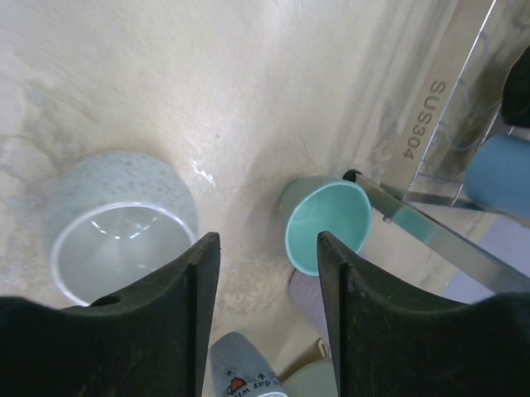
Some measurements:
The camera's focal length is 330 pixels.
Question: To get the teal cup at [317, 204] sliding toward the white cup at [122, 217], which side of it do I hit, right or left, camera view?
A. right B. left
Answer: A

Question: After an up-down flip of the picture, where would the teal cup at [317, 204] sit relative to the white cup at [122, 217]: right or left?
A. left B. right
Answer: B

